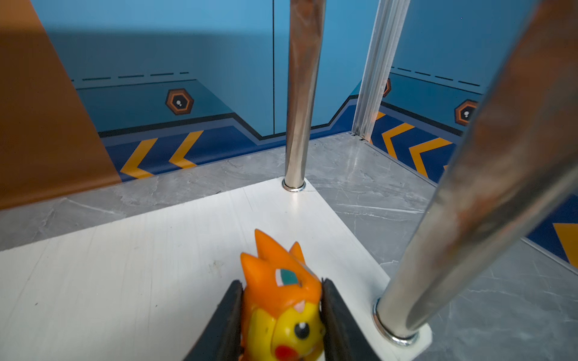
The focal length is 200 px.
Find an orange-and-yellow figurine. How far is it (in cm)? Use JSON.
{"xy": [281, 326], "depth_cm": 6.9}
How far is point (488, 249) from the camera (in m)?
0.09
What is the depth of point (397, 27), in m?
0.45
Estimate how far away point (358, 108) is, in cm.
56.4
